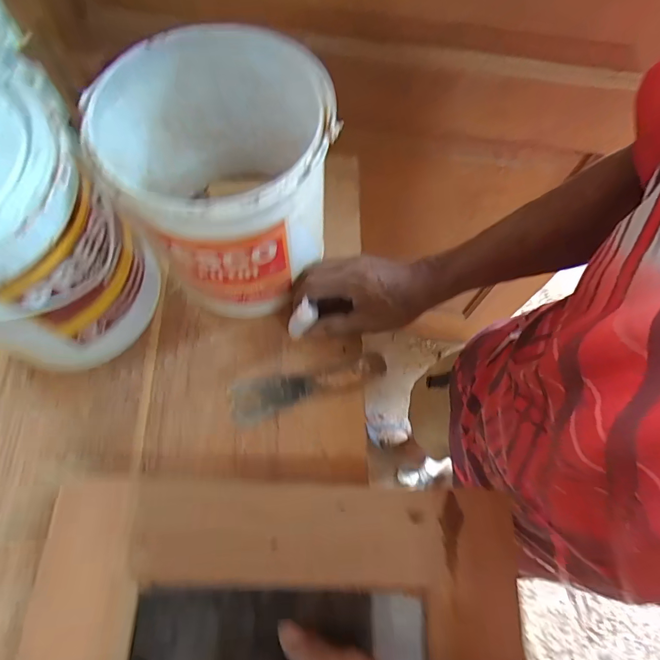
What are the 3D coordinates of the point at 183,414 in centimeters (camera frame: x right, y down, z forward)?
(-15.1, 8.7, 41.0)

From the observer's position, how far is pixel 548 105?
0.591m

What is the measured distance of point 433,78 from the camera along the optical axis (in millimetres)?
573

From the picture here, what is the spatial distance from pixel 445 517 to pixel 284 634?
6.40 inches

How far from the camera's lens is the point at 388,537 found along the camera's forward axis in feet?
1.127

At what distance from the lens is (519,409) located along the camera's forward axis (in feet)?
1.245

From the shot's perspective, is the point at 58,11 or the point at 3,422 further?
the point at 58,11

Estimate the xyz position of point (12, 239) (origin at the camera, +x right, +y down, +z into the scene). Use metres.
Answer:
(-0.203, -0.058, 0.256)

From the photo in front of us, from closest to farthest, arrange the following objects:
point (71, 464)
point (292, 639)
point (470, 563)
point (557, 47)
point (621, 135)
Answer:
point (292, 639)
point (470, 563)
point (71, 464)
point (557, 47)
point (621, 135)

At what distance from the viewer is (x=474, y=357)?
0.559m

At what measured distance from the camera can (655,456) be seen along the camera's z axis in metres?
0.223

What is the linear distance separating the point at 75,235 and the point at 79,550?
27.9 cm

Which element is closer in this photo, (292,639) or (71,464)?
(292,639)

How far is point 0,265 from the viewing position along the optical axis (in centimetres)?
26.3

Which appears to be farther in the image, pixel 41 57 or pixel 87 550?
pixel 41 57

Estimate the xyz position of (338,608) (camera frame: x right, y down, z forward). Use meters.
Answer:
(0.007, 0.248, 0.356)

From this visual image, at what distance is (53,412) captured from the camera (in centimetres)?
40.3

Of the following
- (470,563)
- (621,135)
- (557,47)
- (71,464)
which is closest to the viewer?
(470,563)

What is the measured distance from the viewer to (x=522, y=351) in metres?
0.403

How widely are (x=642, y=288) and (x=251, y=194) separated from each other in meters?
0.250

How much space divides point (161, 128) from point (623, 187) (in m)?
0.435

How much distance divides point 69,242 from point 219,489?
0.786 feet

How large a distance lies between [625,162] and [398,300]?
0.235m
